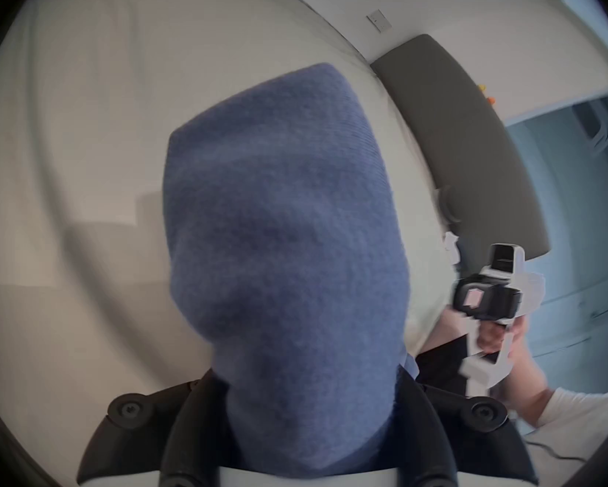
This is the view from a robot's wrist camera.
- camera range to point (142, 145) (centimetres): 9.7
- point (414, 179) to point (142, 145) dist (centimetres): 61.9
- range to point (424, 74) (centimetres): 81.9
